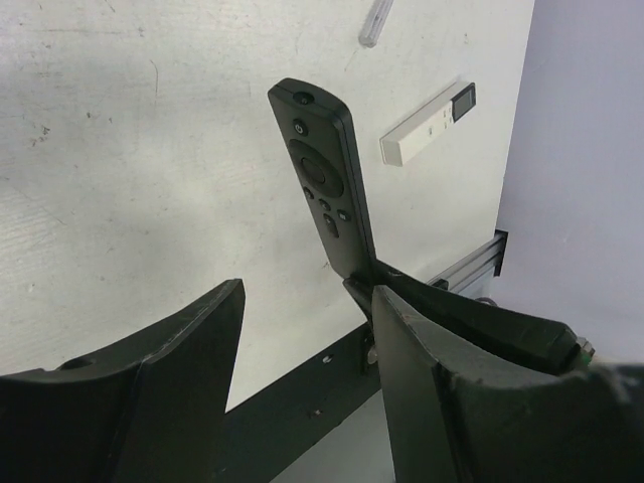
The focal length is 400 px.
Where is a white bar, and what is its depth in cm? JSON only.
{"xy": [428, 123], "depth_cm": 41.4}
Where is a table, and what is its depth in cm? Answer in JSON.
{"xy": [152, 151], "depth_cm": 25.1}
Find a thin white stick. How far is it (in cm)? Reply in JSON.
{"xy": [374, 20], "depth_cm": 33.9}
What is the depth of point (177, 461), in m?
0.087
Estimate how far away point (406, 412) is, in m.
0.091
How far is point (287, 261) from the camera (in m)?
0.365
